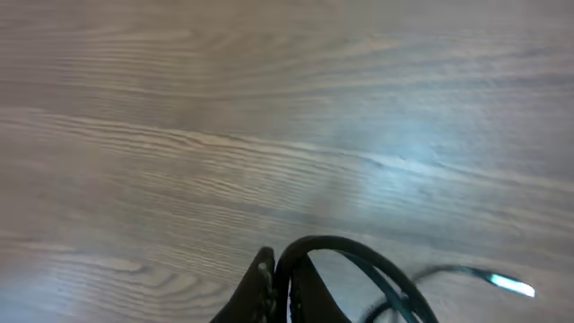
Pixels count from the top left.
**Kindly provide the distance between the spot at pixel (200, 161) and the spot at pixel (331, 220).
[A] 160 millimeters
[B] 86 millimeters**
[A] 160 millimeters

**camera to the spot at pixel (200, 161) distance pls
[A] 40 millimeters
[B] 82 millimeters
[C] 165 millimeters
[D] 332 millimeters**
[D] 332 millimeters

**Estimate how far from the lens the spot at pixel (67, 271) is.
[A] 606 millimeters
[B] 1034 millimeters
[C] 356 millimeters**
[C] 356 millimeters

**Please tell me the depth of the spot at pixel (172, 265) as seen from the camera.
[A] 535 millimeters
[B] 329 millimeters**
[B] 329 millimeters

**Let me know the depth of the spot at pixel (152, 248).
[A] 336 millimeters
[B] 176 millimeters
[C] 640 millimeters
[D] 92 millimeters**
[A] 336 millimeters

